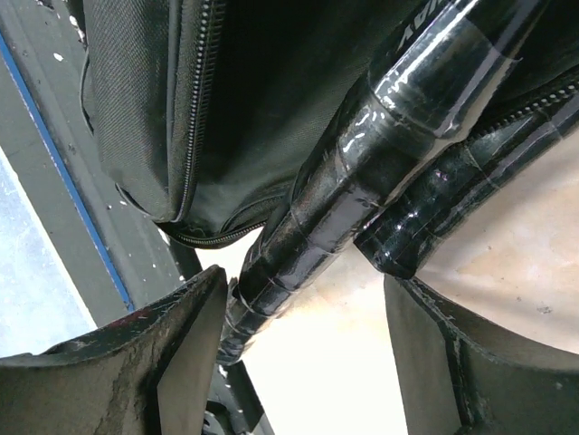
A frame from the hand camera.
The distance from the camera to point (1, 35) exceeds that to point (564, 216) by 10.7 cm.
The distance from the camera to point (251, 201) exceeds that to point (559, 97) by 8.1 cm.
The distance from the camera to point (101, 196) exceeds that to point (112, 403) by 16.4 cm.
Taking depth into account, point (564, 216) and point (101, 196) are 22.4 cm apart.
Point (527, 210) has a depth from the camera of 11.4 cm.
The segment joining point (1, 35) and point (112, 403) has a length of 23.2 cm.
The segment joining point (527, 210) and point (251, 201) has a length of 9.9 cm.
